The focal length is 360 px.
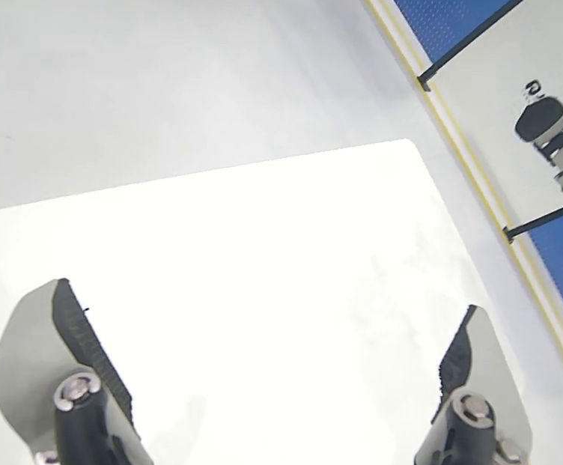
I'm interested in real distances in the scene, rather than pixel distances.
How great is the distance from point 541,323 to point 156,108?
3.065m

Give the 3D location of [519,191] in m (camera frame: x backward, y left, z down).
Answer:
(-2.831, -1.860, -0.328)

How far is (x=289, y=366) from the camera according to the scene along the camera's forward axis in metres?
0.350

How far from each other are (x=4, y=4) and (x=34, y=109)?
14.43 inches

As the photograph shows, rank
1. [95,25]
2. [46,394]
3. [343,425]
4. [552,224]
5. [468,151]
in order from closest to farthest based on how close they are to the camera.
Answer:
1. [46,394]
2. [343,425]
3. [95,25]
4. [552,224]
5. [468,151]

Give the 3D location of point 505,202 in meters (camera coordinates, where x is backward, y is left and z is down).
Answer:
(-2.913, -1.808, -0.247)

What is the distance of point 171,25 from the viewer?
4.760 feet

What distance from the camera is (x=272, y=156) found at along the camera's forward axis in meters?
1.482

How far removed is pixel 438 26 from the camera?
9.773 feet

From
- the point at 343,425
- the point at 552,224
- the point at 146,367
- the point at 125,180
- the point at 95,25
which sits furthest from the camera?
the point at 552,224

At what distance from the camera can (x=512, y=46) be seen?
267.0 centimetres

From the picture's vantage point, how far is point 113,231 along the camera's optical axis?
296 millimetres

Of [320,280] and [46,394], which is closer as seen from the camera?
[46,394]

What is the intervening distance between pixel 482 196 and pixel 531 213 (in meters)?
0.384

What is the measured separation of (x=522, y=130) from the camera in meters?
0.498

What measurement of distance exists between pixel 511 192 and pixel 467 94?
84.2cm

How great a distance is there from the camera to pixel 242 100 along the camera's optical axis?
1519 millimetres

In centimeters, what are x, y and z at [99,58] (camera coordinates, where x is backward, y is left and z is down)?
(-116.5, 55.7, -53.1)

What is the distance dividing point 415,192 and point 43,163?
2.855ft

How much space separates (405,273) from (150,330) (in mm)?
423

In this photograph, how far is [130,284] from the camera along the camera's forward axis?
283 millimetres

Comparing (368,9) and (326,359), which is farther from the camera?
(368,9)

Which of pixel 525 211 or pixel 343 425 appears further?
pixel 525 211
